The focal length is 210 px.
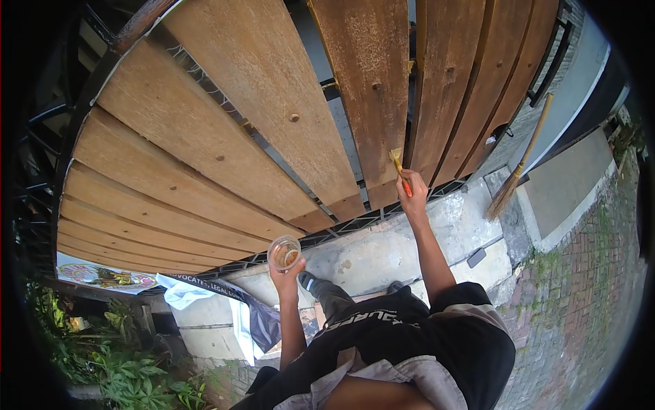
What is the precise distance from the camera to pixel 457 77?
0.327 meters

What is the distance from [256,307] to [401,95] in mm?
1666

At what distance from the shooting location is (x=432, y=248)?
0.455 m

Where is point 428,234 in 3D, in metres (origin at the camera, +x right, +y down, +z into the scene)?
(0.236, 0.062, 0.479)

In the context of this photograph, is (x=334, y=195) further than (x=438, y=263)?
Yes

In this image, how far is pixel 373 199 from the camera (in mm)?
902

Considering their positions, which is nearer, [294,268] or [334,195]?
[294,268]

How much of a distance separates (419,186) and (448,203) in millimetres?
1043

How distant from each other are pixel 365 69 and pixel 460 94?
282 millimetres

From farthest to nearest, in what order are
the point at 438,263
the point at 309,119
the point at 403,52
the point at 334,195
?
the point at 334,195 > the point at 438,263 > the point at 309,119 > the point at 403,52

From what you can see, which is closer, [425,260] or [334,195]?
[425,260]

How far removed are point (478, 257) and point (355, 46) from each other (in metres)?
1.552

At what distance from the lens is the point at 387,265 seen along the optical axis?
4.452 feet

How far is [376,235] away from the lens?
140.9 centimetres

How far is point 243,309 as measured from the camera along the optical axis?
4.825 ft

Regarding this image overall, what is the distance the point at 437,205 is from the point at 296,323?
4.157ft

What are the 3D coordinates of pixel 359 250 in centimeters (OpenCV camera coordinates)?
(18.1, 28.0, 142.4)

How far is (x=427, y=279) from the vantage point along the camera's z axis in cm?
44.2

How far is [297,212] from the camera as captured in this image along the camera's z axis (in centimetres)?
76.1

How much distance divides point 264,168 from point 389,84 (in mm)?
324

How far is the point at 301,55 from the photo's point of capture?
23.5cm

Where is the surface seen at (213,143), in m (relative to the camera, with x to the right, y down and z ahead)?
(-0.223, -0.124, 0.332)

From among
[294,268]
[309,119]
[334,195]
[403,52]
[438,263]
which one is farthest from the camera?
[334,195]
